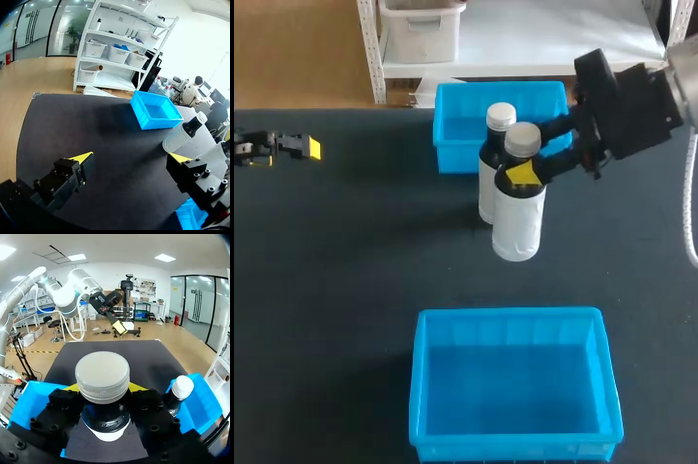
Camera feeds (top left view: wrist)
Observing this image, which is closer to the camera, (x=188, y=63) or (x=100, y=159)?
(x=100, y=159)

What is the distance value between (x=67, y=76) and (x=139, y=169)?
6.759 ft

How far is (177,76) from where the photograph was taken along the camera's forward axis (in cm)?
208.2

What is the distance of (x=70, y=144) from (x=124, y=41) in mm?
1784

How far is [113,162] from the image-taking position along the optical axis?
0.266 metres

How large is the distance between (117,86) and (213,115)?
72.34 inches

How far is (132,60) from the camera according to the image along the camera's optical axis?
52.65 inches

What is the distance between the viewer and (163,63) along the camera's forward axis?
72.63 inches

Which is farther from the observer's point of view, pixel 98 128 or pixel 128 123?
pixel 128 123

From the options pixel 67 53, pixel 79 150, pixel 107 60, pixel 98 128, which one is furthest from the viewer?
pixel 67 53

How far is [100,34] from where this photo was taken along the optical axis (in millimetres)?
1010

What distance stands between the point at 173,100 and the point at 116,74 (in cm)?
140.2

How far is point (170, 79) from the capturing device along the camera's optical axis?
7.090 ft

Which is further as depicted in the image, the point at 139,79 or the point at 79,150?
the point at 139,79

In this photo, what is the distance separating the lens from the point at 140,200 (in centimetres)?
19.7

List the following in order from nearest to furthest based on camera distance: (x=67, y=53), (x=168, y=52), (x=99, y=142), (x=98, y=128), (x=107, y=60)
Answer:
(x=99, y=142)
(x=98, y=128)
(x=107, y=60)
(x=168, y=52)
(x=67, y=53)

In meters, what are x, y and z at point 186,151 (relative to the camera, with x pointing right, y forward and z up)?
(0.330, 0.367, -0.176)

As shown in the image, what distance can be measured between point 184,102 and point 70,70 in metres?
2.589

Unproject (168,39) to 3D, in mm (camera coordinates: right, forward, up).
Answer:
(1017, 1418, 1593)

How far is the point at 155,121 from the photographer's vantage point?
1.138ft

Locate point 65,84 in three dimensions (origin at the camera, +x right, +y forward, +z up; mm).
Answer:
(-903, 1597, 545)

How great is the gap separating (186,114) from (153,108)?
354mm

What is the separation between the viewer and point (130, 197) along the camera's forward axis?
0.658 feet
